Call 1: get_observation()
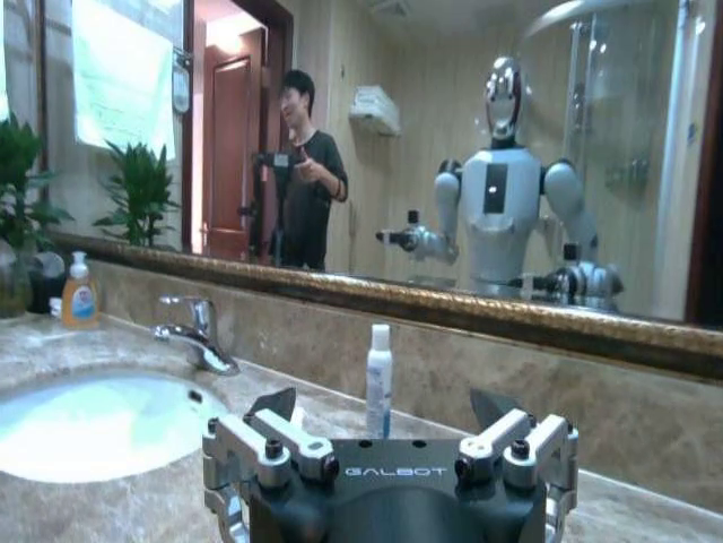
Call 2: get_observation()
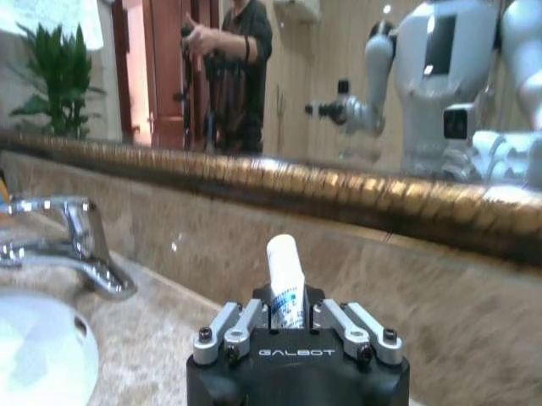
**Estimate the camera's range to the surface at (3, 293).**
About 50 cm from the camera.

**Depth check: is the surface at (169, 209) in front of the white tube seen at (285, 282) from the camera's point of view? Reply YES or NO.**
NO.

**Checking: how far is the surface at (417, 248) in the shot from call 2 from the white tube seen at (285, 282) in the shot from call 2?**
About 14 cm apart.

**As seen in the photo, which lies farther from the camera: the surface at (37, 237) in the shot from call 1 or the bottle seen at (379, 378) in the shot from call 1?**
I'd go with the surface at (37, 237) in the shot from call 1.

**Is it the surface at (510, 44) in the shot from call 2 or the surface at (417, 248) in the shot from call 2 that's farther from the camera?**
The farther one is the surface at (510, 44) in the shot from call 2.

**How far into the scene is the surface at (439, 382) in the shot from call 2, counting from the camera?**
Around 27 cm.

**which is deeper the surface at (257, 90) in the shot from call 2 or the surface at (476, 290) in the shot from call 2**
It's the surface at (257, 90) in the shot from call 2.

